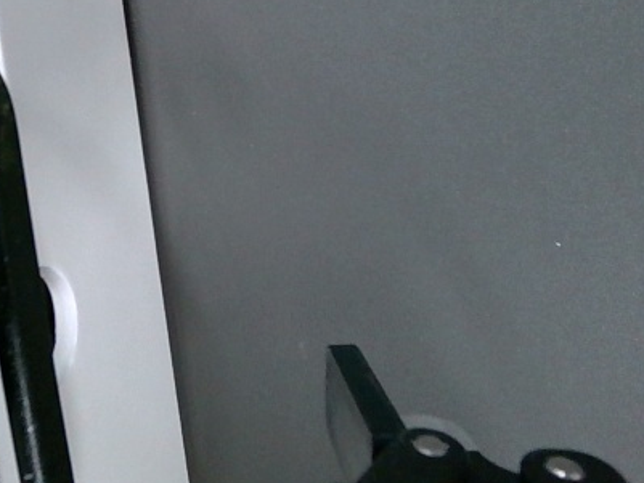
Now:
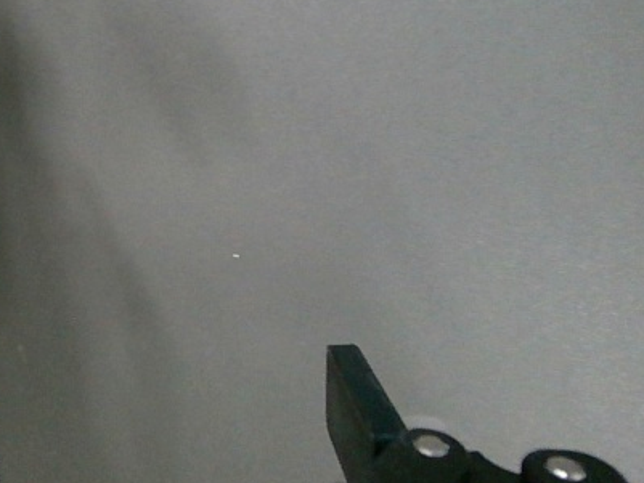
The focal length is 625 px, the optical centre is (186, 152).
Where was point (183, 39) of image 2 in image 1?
[509, 15]
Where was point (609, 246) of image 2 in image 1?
out of view
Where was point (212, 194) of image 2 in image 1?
[537, 182]
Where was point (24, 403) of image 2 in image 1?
[306, 405]
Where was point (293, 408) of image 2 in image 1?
[627, 416]
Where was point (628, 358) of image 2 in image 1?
out of view
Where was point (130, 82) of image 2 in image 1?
[445, 64]
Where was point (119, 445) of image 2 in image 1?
hidden
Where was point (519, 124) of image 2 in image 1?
out of view
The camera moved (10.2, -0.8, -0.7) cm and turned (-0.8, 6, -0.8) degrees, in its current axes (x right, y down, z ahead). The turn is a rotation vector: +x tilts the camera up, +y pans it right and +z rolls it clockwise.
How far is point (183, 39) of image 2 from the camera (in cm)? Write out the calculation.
Match in image 1: (509, 15)
Lens distortion: small
Without the rotation = (509, 15) rotated by (0.8, -6, 0.8) degrees = (433, 16)
Parallax in x = 433 − 183 = 250 px
Pixels from centre = 433 − 186 = 247 px
Depth = (focal length × move right − pixels from centre × move ahead) / parallax = (625 × 10.2 − 247 × (-0.7)) / 250 = (6375 − (-172.9)) / 250 = 6547.9 / 250 = 26.2 cm
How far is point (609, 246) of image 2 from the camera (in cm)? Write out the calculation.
Match in image 1: out of view, so can't triangulate
Depth by eye ≈ 24.1 cm
